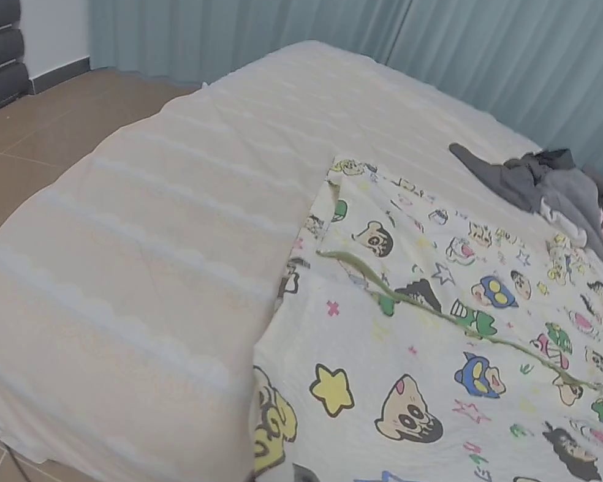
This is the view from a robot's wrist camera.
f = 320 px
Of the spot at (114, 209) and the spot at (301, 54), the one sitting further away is the spot at (301, 54).
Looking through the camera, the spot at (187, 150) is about 37.2 cm away.
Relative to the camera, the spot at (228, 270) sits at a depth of 24.6 cm.
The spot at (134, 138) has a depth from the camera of 37.1 cm.
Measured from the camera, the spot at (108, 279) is 20.8 cm away.
